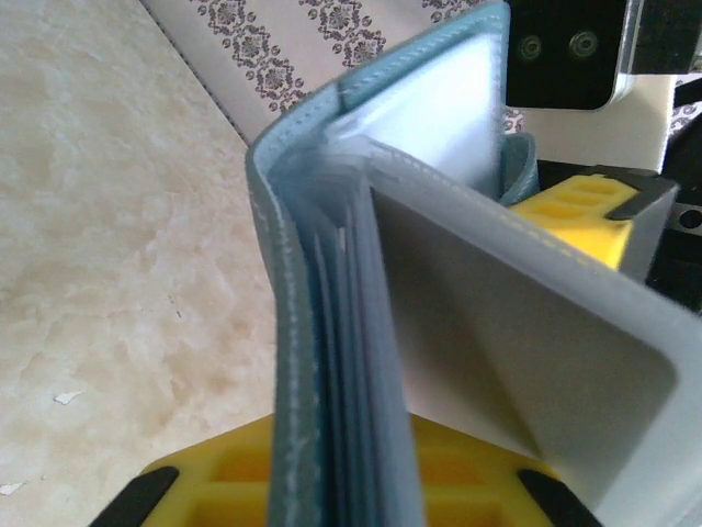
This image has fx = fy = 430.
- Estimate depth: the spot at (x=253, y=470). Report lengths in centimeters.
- 7.2 centimetres
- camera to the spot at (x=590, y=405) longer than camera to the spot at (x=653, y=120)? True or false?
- False
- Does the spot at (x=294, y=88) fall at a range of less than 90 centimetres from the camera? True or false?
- True
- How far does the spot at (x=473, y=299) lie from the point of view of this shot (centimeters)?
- 6.8 centimetres
